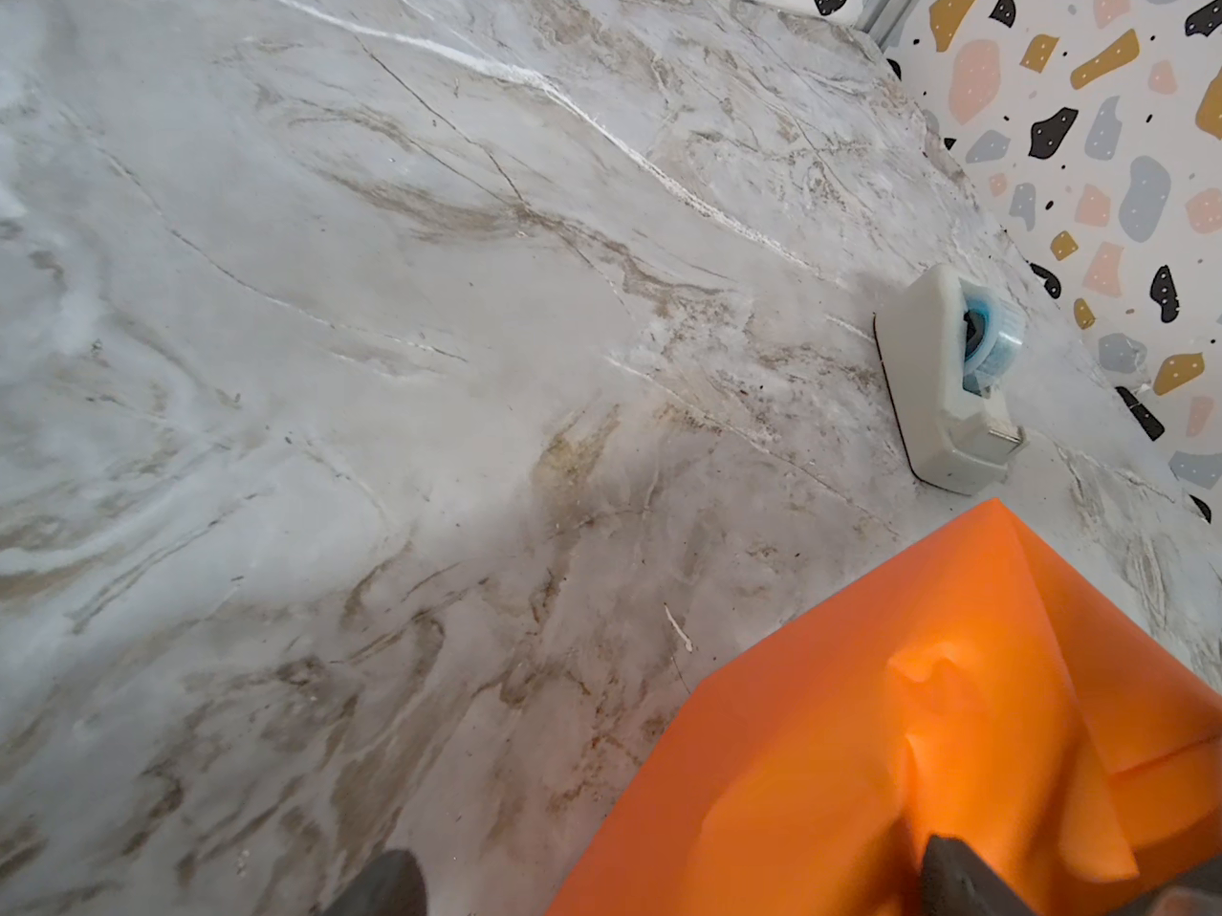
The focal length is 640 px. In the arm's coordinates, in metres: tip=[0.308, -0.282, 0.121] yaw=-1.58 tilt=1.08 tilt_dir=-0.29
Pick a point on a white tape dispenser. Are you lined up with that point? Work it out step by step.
White tape dispenser: pixel (947, 382)
Spot straight below the gripper: (673, 878)
Error right in the picture: about 0.200 m
Error up in the picture: about 0.228 m
Picture right, in the arm's axes = (cos(yaw), sin(yaw)) = (cos(-1.58), sin(-1.58)) = (-0.009, -1.000)
Picture up, in the arm's axes = (-sin(yaw), cos(yaw)) = (1.000, -0.009)
Move = error right * picture right + error up * picture up = 0.200 * (-0.009, -1.000) + 0.228 * (1.000, -0.009) = (0.226, -0.202) m
Goal = tip + move = (0.308, -0.282) + (0.226, -0.202) = (0.534, -0.484) m
Distance to move = sqrt(0.226^2 + (-0.202)^2) = 0.303 m
Lined up (within 0.02 m)? 0.303 >= 0.02, so no
